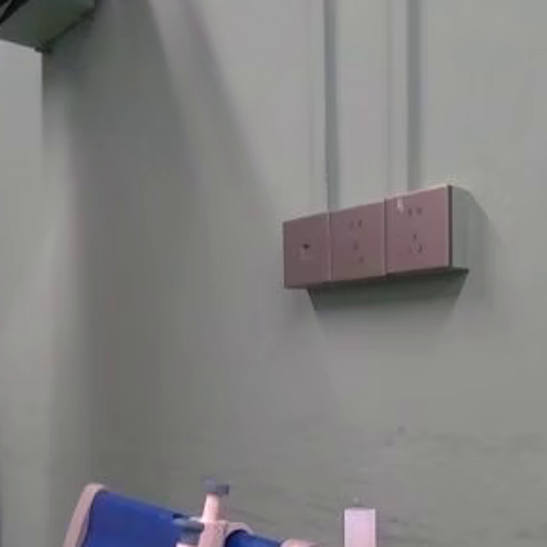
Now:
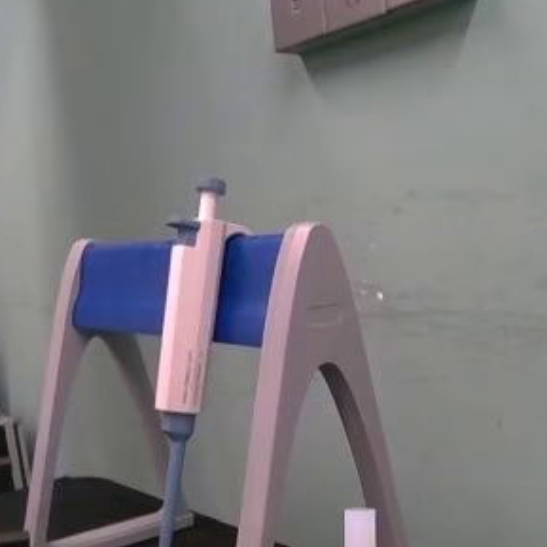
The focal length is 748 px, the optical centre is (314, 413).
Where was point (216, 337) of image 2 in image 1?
out of view
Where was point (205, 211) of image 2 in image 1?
[209, 513]
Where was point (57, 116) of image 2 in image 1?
[79, 298]
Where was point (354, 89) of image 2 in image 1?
[355, 329]
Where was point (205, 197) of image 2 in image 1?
[210, 500]
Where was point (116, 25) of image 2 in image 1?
[142, 232]
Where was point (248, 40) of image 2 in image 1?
[261, 268]
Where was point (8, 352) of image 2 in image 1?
[6, 504]
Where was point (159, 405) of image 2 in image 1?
out of view
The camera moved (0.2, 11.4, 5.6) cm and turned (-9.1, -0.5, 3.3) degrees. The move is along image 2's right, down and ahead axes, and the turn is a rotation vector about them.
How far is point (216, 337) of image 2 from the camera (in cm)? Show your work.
Same point in image 1: out of view, so can't triangulate
Estimated depth: about 47.3 cm
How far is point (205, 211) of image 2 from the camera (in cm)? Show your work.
Same point in image 1: (209, 513)
Lens distortion: small
Without the rotation = (209, 513) rotated by (9.1, 0.5, -3.3) degrees = (219, 399)
Shift in y = 399 - 211 = 188 px
Pixels from centre = 399 - 413 = -14 px
Depth = (focal length * move down - pixels from centre * move ahead) / shift = (748 * 11.4 - (-14) * 5.6) / 188 = (8527.2 - (-78.4)) / 188 = 8605.6 / 188 = 45.8 cm
